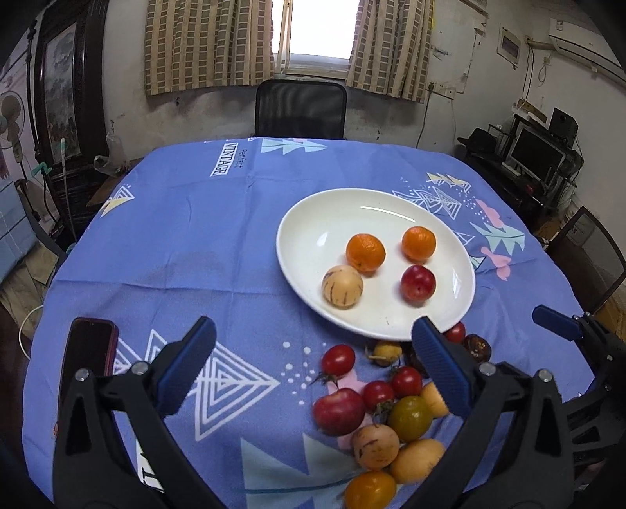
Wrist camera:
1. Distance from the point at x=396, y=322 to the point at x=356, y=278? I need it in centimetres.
6.6 cm
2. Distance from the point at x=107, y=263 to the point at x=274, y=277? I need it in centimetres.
23.4 cm
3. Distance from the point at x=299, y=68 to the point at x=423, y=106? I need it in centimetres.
78.6 cm
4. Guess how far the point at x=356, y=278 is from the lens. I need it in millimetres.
231 mm
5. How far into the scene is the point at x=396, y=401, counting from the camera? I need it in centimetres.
16.4 cm
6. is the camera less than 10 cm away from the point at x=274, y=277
no
